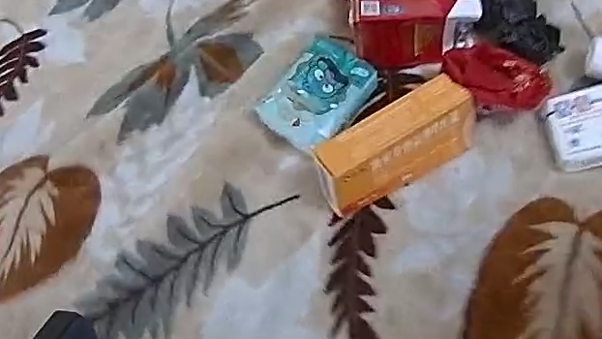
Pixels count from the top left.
### Let me know the depth of the orange box.
35.7 centimetres

### What is the real-world size of the orange box at its longest?
10.9 centimetres

